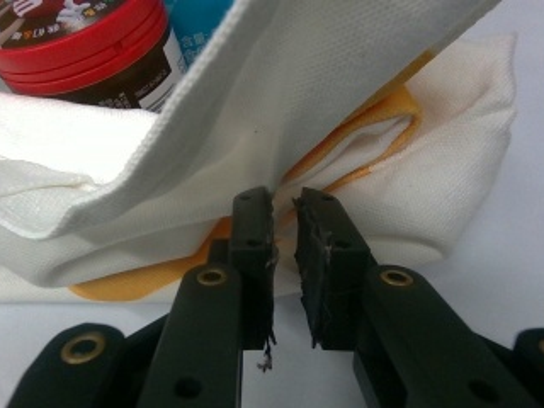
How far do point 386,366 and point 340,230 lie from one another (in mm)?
28

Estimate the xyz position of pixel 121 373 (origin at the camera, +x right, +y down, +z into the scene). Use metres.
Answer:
(-0.023, 0.026, 0.055)

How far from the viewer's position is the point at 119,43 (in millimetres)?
110

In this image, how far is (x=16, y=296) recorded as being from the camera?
134 millimetres

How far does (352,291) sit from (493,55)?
0.306ft

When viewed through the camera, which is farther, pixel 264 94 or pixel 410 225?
pixel 410 225

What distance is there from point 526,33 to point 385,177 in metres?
0.151

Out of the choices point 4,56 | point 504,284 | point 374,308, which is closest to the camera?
point 374,308

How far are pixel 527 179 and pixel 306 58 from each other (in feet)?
0.392

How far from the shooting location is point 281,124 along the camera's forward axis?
9.3cm

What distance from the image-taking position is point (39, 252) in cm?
9.1

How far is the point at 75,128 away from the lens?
9.6 cm

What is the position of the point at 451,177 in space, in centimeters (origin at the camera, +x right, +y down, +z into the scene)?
(4.9, -0.7, 10.5)

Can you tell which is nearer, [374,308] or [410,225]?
[374,308]

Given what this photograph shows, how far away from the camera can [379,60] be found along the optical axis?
0.082 meters

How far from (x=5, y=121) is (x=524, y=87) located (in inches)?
8.27

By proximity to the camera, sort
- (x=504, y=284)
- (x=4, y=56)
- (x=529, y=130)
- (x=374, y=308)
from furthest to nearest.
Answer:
(x=529, y=130), (x=504, y=284), (x=4, y=56), (x=374, y=308)

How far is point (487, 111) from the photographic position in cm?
10.9

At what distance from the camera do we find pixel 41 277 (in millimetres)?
98

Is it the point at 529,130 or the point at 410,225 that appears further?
the point at 529,130

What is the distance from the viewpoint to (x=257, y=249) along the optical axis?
0.237ft

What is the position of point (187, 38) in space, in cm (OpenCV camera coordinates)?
(-3.9, -7.5, 16.5)
